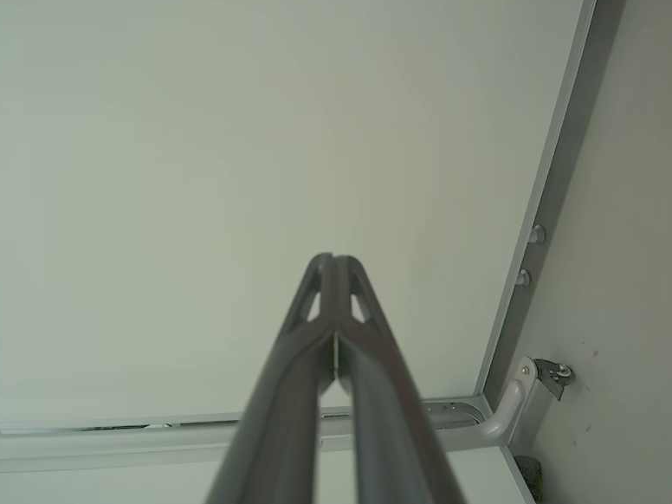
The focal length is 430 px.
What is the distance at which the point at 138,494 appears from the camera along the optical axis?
71.4 centimetres

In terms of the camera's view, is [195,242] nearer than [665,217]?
No

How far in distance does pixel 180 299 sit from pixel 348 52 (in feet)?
1.597

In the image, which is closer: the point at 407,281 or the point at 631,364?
the point at 631,364

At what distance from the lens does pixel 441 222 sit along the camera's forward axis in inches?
28.42

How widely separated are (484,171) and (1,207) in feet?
2.443

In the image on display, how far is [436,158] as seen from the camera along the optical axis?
66.1cm

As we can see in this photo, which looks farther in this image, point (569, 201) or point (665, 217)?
point (569, 201)

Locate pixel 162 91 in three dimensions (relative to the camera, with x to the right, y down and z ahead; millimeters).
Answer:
(-238, -220, 563)

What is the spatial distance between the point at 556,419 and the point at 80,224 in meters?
0.884

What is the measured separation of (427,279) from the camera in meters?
0.783

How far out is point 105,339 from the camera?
0.759m

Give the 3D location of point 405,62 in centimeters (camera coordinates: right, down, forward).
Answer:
(9.7, -26.3, 58.1)

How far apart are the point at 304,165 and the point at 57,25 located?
370 millimetres

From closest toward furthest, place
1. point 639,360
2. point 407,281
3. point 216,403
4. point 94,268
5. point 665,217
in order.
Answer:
point 665,217
point 639,360
point 94,268
point 407,281
point 216,403

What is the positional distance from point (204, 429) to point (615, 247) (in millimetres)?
793

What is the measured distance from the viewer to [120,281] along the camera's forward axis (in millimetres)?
698

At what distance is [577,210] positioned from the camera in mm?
716

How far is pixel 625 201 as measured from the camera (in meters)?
0.612

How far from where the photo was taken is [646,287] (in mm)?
583

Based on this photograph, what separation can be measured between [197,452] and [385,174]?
60.2 cm

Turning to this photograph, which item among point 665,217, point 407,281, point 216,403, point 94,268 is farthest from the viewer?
point 216,403

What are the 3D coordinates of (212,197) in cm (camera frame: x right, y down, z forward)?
(-19.1, -8.4, 65.2)
